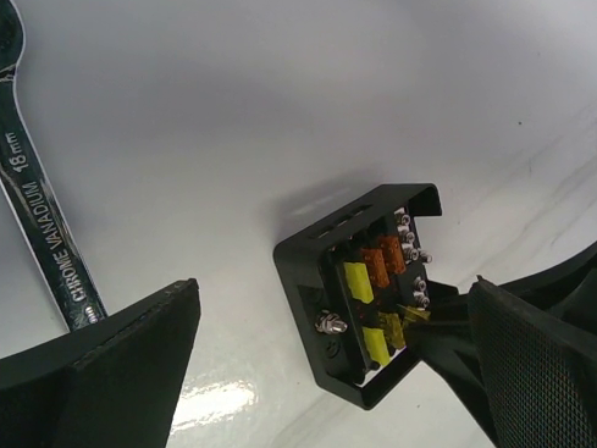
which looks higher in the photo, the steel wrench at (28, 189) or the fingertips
The steel wrench at (28, 189).
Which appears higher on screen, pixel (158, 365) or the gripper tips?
The gripper tips.
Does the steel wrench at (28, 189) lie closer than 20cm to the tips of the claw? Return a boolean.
True
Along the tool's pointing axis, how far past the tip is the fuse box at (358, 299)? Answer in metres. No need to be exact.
0.03m.
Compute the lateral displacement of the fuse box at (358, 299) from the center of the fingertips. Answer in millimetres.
Right: 17mm.
